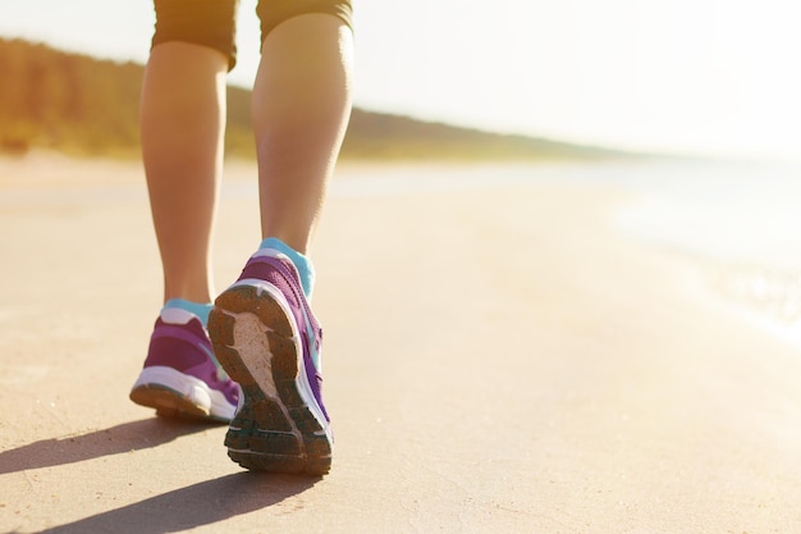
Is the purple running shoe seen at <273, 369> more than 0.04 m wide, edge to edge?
Yes.
